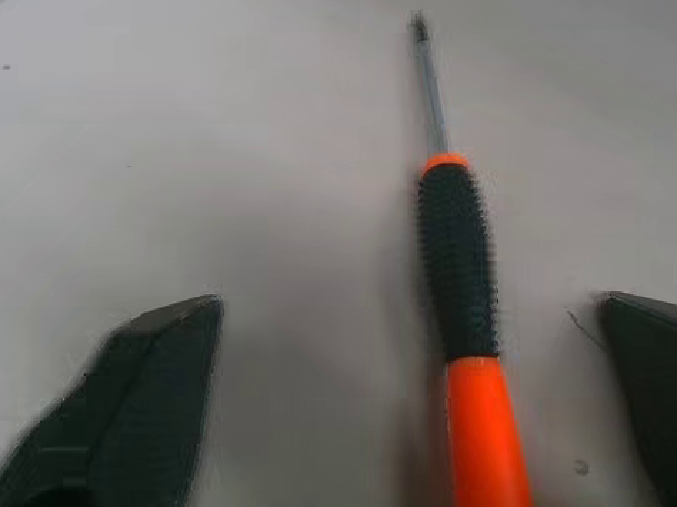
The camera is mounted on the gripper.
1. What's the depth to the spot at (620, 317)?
~8.6 cm.
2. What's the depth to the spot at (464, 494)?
~7.6 cm.
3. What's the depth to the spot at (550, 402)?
~9.4 cm.
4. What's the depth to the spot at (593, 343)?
~9.9 cm.
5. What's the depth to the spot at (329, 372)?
~10.0 cm.
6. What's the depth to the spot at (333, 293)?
~10.9 cm.
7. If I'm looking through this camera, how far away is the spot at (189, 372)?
~8.6 cm.
